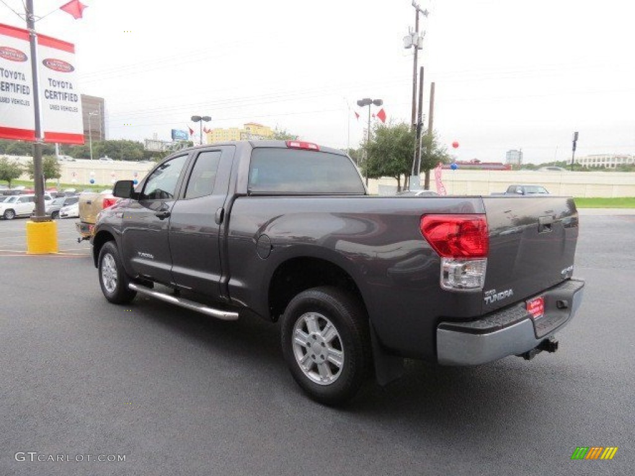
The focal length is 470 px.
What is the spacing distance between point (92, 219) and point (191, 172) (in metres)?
6.18

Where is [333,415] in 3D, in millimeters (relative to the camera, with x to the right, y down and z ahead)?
(107, 1203, 3158)

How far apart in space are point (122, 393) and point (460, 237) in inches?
105

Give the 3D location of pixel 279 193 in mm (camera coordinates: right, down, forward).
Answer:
(-340, -402, 4230)

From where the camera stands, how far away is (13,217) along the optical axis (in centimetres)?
2834

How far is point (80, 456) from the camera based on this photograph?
267 cm

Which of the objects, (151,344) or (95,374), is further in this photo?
(151,344)

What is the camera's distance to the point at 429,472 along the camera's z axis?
2545 millimetres

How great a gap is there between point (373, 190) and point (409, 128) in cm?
1736

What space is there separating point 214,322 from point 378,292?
9.77 ft

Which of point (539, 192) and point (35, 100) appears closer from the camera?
point (35, 100)

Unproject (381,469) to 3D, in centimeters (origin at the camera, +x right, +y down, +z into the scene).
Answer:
(35, 127, 256)

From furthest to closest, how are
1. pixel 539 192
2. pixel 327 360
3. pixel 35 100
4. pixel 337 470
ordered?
pixel 539 192
pixel 35 100
pixel 327 360
pixel 337 470

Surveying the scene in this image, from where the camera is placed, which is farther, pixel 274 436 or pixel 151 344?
pixel 151 344

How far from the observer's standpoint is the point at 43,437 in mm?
2852

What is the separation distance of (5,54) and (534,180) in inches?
2028

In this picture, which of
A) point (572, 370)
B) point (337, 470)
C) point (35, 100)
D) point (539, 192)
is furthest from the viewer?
point (539, 192)

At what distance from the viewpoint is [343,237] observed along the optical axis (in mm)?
3031

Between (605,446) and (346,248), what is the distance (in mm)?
1949

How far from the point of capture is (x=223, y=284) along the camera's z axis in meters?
4.03

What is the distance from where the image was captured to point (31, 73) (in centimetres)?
1006

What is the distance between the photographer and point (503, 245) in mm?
2752

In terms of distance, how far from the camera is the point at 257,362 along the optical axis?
4109 millimetres
